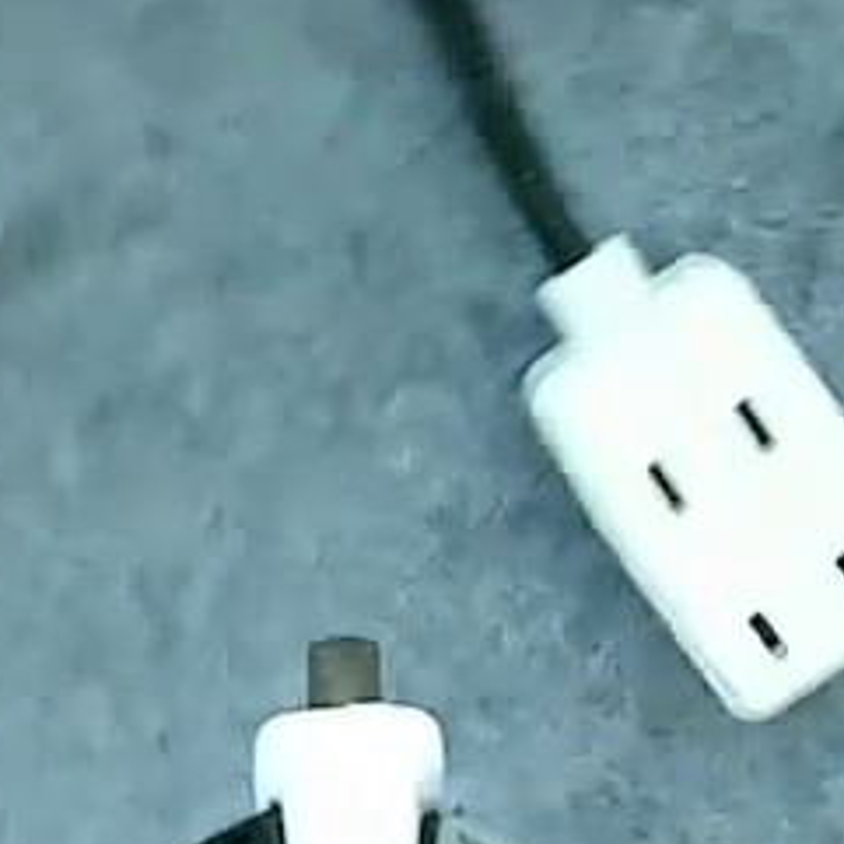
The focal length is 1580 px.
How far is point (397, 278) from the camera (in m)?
0.191
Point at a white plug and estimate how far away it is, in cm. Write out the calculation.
Position in the image: (712, 457)
Opposite edges: (607, 537), (823, 388)
Apparent size = sqrt((823 - 607)^2 + (537 - 388)^2) = 262 px
Physical size: about 2.8 cm
Distance = focal length * physical size / apparent size = 1580 * 2.8 / 262 = 16.9 cm
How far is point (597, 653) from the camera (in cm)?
20.6
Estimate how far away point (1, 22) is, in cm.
18.4
